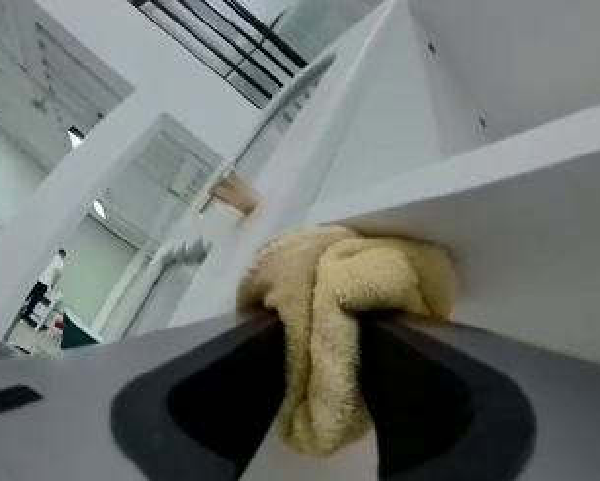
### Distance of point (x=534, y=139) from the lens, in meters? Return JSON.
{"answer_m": 0.057}

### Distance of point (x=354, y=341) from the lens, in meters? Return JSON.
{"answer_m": 0.097}

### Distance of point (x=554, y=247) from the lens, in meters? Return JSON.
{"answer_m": 0.073}

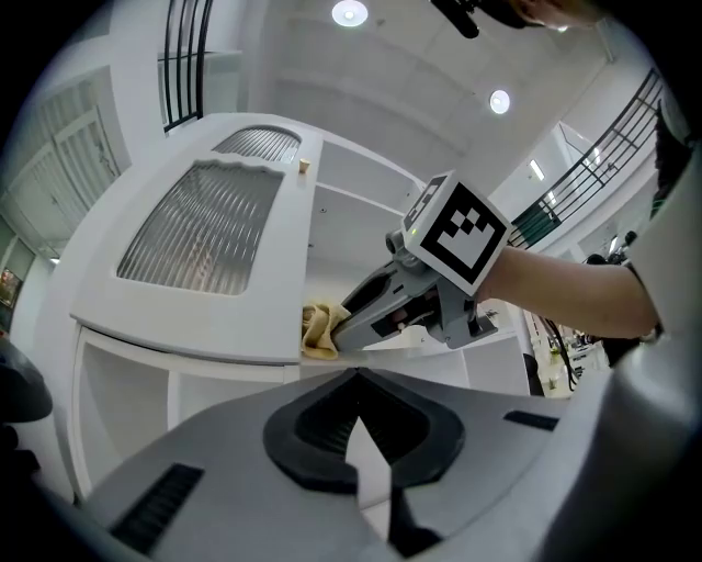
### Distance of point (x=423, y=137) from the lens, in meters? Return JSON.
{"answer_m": 2.505}

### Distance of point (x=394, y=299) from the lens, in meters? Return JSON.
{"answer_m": 0.130}

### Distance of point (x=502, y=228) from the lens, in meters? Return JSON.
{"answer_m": 0.092}

